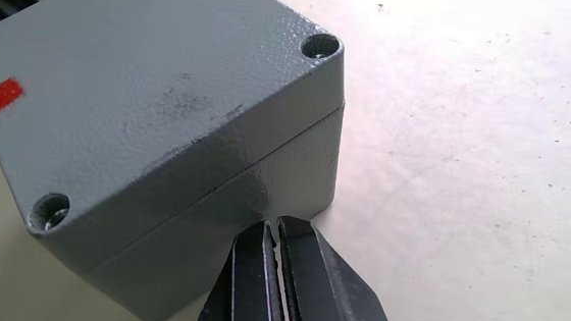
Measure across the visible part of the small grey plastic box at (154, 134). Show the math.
True size ≈ 6.8 cm
Edge pixels: (16, 203), (339, 43)
Apparent size = √((339 − 16)² + (203 − 43)²) = 360 px
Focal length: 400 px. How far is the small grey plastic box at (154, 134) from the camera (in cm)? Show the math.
Depth = focal length × true size / apparent size = 400 × 6.8 / 360 = 7.6 cm
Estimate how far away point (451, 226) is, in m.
0.12
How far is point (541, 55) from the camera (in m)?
0.15
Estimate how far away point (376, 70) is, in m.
0.16
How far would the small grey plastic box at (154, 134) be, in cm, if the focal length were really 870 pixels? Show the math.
Depth = focal length × true size / apparent size = 870 × 6.8 / 360 = 16.4 cm
